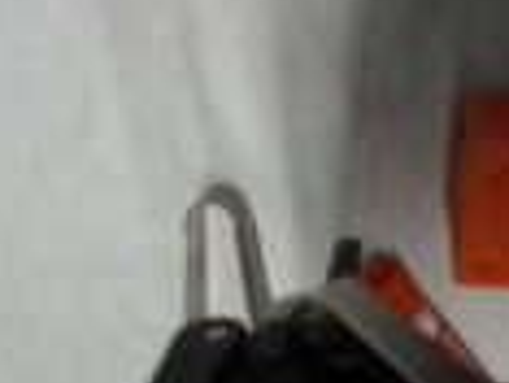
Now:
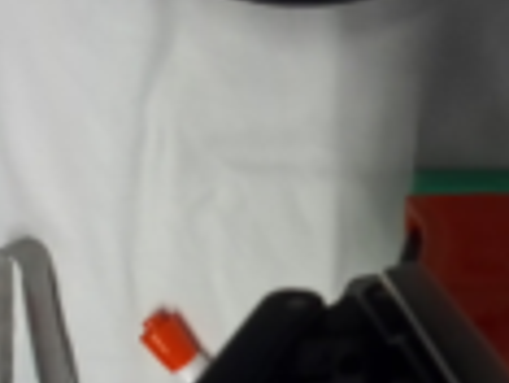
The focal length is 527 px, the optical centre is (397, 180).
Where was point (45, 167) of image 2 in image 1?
[246, 100]
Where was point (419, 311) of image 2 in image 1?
on the gripper
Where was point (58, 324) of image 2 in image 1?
[261, 279]
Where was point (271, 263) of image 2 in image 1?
out of view
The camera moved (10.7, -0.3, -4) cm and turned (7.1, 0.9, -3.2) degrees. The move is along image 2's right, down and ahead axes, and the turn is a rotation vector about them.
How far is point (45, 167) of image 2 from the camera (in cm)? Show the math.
In image 1: (246, 100)
Lens distortion: small
With the camera's turn undone = (246, 100) rotated by (-7.1, -0.9, 3.2) degrees = (242, 157)
Parallax in x = 242 - 45 = 197 px
Pixels from centre = 242 - 397 = -155 px
Depth = (focal length * move right - pixels from centre * move ahead) / parallax = (527 * 10.7 - (-155) * (-4)) / 197 = (5638.9 - 620) / 197 = 5018.9 / 197 = 25.5 cm
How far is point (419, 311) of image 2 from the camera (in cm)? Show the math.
In image 1: it moves with the camera, so can't triangulate
Estimated depth ~ 9.7 cm
